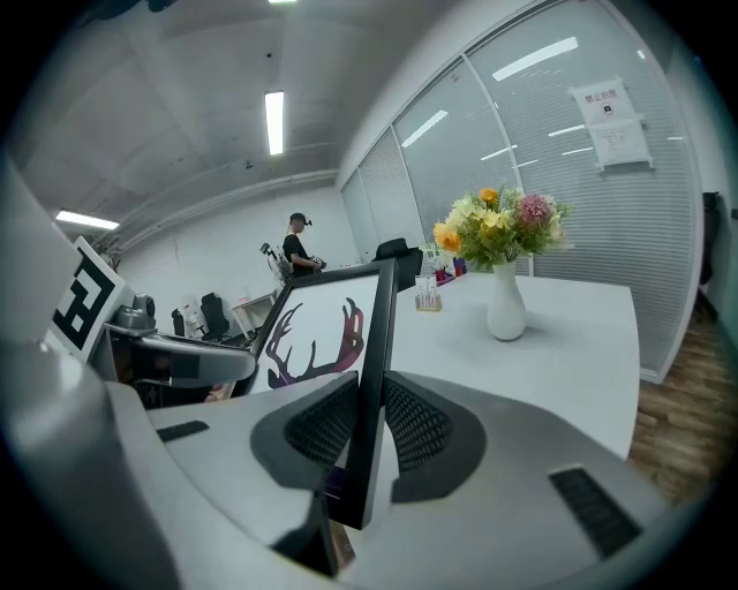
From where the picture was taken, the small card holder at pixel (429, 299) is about 0.678 m away.
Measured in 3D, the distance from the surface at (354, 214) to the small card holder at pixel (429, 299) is 3.280 m.
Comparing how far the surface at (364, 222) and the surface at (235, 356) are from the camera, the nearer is the surface at (235, 356).
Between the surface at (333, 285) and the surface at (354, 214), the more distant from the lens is the surface at (354, 214).
